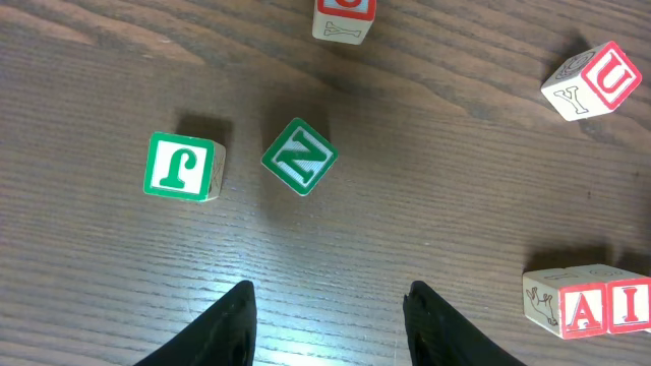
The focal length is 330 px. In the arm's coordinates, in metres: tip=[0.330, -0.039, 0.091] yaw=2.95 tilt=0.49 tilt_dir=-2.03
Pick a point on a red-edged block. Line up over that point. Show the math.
Red-edged block: at (627, 284)
Spot straight below the gripper: (302, 243)
Error right in the picture ≈ 0.183 m
Error up in the picture ≈ -0.021 m
Picture right, in the arm's axes = (cos(yaw), sin(yaw)) = (cos(2.95), sin(2.95)) = (-0.982, 0.190)
Picture up, in the arm's axes = (-sin(yaw), cos(yaw)) = (-0.190, -0.982)
Move = error right × picture right + error up × picture up = 0.183 × (-0.982, 0.190) + (-0.021) × (-0.190, -0.982) = (-0.176, 0.055) m
New position = tip + move = (0.330, -0.039) + (-0.176, 0.055) = (0.154, 0.016) m
Distance to move = √((-0.176)² + 0.055²) = 0.184 m
Already lined up (within 0.02 m)? 0.184 ≥ 0.02, so no
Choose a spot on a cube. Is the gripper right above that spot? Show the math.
Cube: at (186, 159)
Spot straight below the gripper: (302, 243)
Error right in the picture ≈ -0.058 m
Error up in the picture ≈ 0.046 m
Picture right, in the arm's axes = (cos(yaw), sin(yaw)) = (cos(2.95), sin(2.95)) = (-0.982, 0.190)
Picture up, in the arm's axes = (-sin(yaw), cos(yaw)) = (-0.190, -0.982)
Move = error right × picture right + error up × picture up = -0.058 × (-0.982, 0.190) + 0.046 × (-0.190, -0.982) = (0.048, -0.056) m
New position = tip + move = (0.330, -0.039) + (0.048, -0.056) = (0.378, -0.095) m
Distance to move = √(0.048² + (-0.056)²) = 0.074 m
Lined up (within 0.02 m)? 0.074 ≥ 0.02, so no
